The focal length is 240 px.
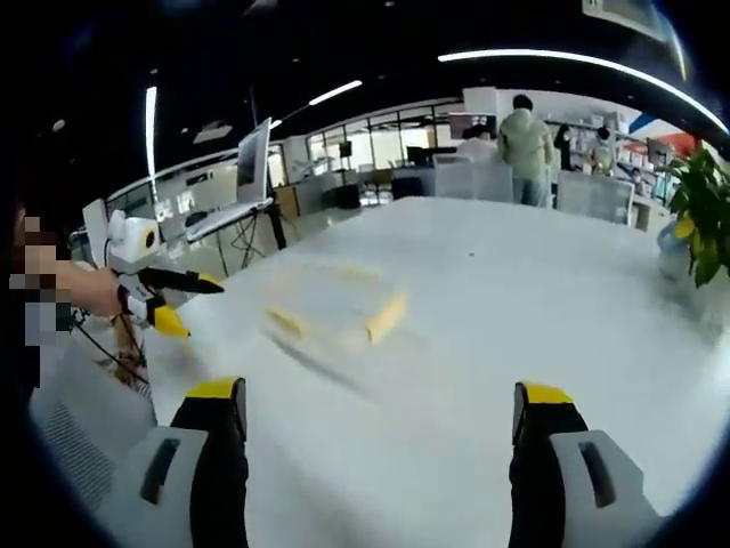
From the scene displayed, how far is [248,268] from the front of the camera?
1.950 feet

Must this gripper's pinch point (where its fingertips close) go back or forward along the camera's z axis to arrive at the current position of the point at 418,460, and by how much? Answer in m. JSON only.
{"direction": "forward", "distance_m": 0.027}

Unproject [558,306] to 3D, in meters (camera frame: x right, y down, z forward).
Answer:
(0.276, 0.044, 0.287)

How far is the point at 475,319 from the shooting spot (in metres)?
0.302

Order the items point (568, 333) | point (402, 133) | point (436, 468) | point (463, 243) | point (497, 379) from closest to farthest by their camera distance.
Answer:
point (436, 468) < point (497, 379) < point (568, 333) < point (463, 243) < point (402, 133)

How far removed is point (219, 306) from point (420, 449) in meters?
0.451

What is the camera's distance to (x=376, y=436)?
0.181 metres

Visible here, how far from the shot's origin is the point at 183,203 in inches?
152.91

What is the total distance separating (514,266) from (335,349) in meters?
0.360

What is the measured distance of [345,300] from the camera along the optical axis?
38.9 cm

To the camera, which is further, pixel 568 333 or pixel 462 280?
pixel 462 280

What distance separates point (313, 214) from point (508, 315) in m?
5.058

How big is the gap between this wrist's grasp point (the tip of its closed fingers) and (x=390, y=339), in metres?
0.168

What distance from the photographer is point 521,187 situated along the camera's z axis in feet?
6.315

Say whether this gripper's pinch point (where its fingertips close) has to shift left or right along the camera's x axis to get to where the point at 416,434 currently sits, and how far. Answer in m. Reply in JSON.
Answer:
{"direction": "right", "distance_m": 0.025}

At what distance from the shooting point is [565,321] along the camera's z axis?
257 millimetres

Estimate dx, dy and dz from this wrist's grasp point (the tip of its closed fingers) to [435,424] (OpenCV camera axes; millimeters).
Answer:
(43, 76, 56)

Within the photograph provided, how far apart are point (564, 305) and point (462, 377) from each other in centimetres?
21.6

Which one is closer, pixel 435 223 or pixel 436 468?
pixel 436 468

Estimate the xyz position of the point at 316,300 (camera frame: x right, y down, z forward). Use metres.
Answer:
(-0.099, 0.039, 0.401)

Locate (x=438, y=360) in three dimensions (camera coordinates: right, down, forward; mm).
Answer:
(71, 92, 252)

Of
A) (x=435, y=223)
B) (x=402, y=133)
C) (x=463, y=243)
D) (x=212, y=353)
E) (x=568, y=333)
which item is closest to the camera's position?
(x=568, y=333)

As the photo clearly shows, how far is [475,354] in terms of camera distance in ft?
0.816

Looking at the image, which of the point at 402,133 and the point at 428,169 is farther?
the point at 402,133

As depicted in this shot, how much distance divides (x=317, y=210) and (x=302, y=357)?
5120 millimetres

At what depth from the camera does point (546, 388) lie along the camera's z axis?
81 millimetres

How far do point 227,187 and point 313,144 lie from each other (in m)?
2.371
